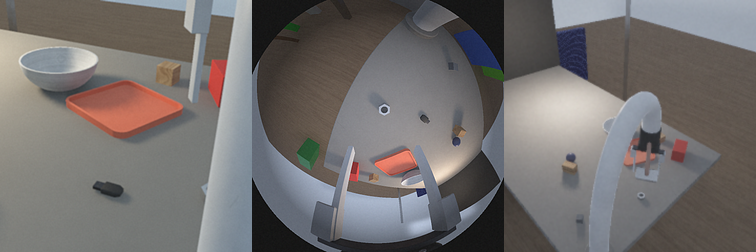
What's the length of the vector from the nut seen at (385,111) to the cube seen at (373,177) (mm)? Write numbers in words.
Answer: three hundred thirty millimetres
Which is farther out, the spot at pixel (364,146) or the cube seen at (373,177)?
Answer: the cube seen at (373,177)
Tell which is farther away: the spot at pixel (294,107) or the tray seen at (397,162).
Answer: the spot at pixel (294,107)
Which lies at the greater depth: the nut seen at (385,111) or the ball seen at (456,142)?
Answer: the ball
the depth at the block seen at (452,67) (mm)? Write numbers in words.
Answer: one hundred twenty-one millimetres
The spot at pixel (355,108) is how far from the camera (mm)? Write numbers in words.
Answer: two hundred seven millimetres
Seen from the camera, which is farther off, the spot at pixel (354,78) or the plug seen at (424,119)?
Answer: the spot at pixel (354,78)
